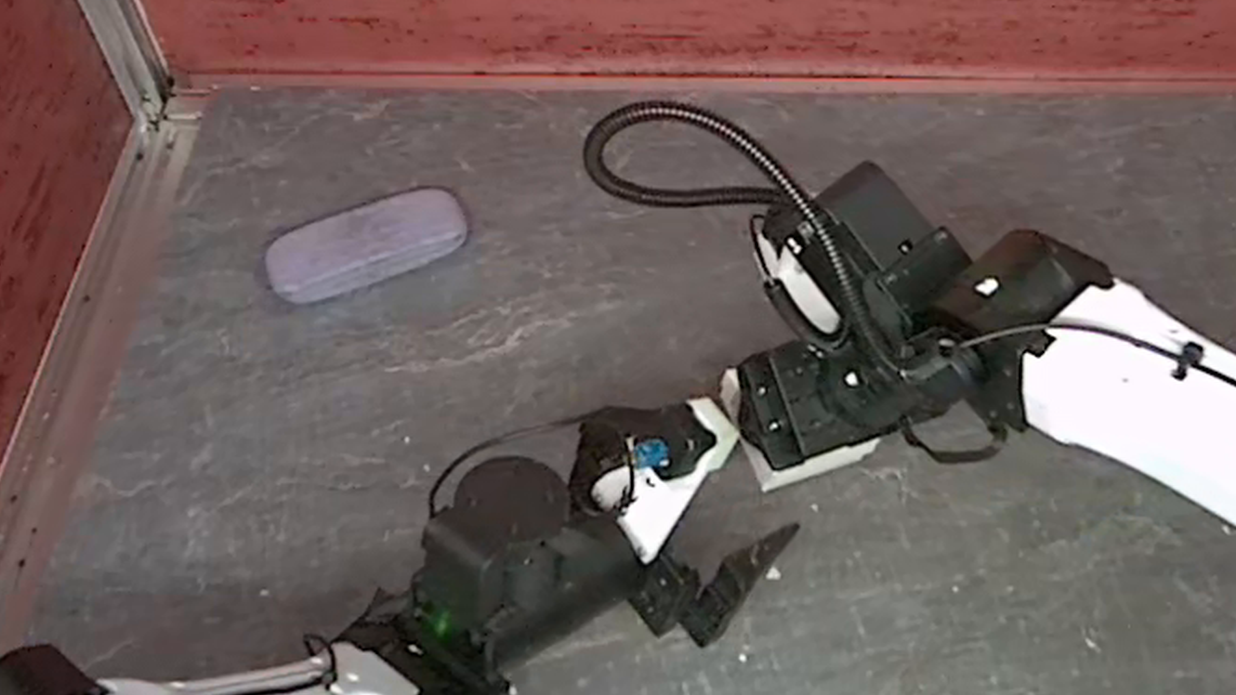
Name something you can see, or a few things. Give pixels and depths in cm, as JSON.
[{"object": "purple glasses case", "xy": [355, 244], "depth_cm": 107.8}]
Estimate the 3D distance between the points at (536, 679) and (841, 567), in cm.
22.1
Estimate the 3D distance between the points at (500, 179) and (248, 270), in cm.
22.0
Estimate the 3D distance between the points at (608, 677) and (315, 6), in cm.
65.1
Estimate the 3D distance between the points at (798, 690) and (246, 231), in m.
0.59
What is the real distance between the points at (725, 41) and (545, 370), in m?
0.36
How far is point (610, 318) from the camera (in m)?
1.08
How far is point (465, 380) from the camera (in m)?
1.04
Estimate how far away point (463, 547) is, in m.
0.65
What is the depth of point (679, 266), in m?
1.11
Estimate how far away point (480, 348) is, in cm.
105.7
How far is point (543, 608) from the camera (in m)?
0.72
